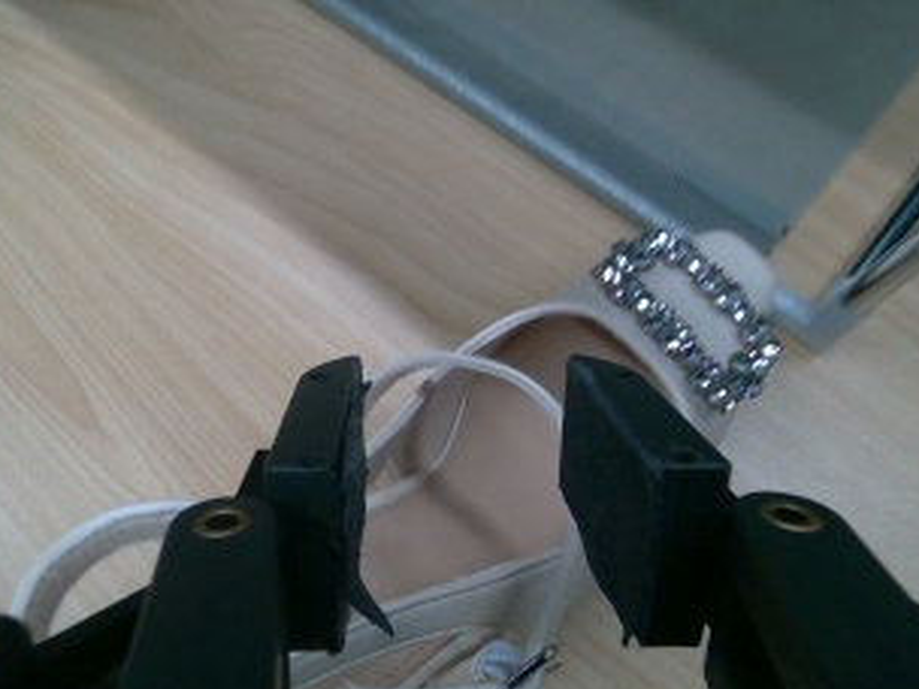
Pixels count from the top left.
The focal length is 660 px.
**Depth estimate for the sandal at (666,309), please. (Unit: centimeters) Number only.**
19.1

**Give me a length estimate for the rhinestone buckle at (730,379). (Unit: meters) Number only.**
0.057

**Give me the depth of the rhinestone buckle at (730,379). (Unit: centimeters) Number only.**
18.4

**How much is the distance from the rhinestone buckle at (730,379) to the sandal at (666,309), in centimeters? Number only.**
2.6

